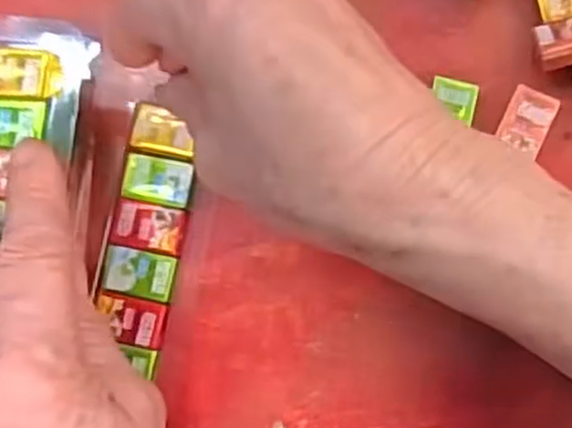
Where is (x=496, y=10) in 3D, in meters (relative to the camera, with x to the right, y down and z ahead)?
(0.079, -0.075, 0.267)

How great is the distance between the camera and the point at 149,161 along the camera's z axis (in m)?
0.278

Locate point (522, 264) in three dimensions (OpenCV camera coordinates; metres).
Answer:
(0.061, 0.013, 0.178)

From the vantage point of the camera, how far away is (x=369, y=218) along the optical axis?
0.630 ft

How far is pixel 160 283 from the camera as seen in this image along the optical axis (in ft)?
0.883

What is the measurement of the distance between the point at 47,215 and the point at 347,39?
0.105 m

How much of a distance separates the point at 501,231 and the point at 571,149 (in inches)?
3.43

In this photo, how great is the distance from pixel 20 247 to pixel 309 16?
0.349ft

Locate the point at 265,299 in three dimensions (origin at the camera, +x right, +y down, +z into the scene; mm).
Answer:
(-7, 32, 269)

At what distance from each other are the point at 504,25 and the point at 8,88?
0.171 meters

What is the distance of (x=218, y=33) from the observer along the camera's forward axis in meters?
0.200

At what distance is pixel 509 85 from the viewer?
0.255 meters

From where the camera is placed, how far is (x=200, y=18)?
0.203 meters

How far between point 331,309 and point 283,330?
0.019 metres

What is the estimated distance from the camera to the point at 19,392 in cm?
20.3

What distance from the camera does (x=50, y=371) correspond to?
8.06 inches

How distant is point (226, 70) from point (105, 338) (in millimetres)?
98

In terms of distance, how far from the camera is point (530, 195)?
0.628 ft
